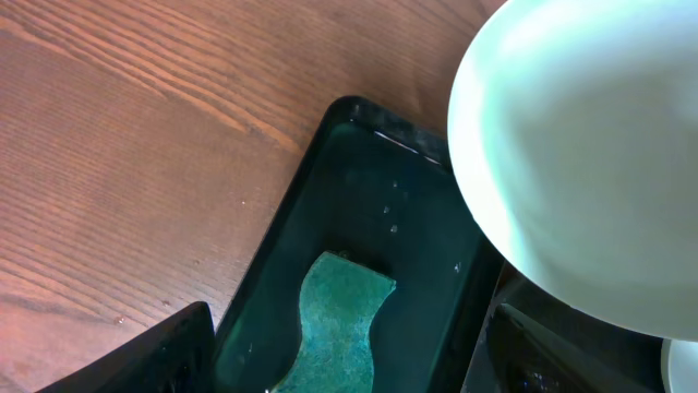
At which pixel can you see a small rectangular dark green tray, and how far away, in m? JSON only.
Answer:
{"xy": [337, 186], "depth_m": 0.319}

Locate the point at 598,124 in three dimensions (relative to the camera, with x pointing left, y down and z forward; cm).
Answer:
(-13.9, -4.1, 19.7)

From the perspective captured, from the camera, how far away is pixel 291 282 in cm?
29.7

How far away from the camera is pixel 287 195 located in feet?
0.956

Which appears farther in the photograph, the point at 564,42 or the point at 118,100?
the point at 118,100

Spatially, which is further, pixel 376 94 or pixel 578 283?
pixel 376 94

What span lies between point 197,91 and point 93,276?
17.5 centimetres

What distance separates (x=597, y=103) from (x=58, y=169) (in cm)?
38.5

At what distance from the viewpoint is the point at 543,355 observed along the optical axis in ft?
0.229

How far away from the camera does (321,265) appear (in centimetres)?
28.1

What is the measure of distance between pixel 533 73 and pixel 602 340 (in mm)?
282

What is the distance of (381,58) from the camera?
0.356 meters

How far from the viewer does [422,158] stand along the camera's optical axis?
33.7 centimetres

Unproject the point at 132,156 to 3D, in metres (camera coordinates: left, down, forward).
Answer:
(0.185, -0.034, 0.297)

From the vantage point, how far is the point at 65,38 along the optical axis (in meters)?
0.304

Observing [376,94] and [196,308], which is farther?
[376,94]

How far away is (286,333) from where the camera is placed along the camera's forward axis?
28.9 centimetres

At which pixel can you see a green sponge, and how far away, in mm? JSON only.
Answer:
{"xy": [333, 328], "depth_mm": 273}

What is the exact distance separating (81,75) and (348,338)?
12.40 inches
